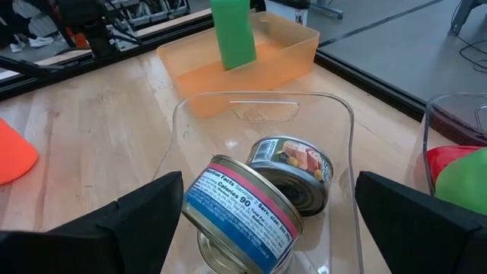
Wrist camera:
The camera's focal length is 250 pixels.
Q1. how far forward along the gripper's axis is the bottle seen at (230, 11) relative to the finger tips
A1. The bottle seen at (230, 11): 369 mm.

Q2. Shift the hand to face the can seen at (237, 208): how much over and up or down?
A2. Roughly 15 mm to the left and 34 mm down.

Q3. In the wrist cam view, is the bottle seen at (230, 11) up or down from where the gripper points, and by how much?
A3. The bottle seen at (230, 11) is 112 mm up.

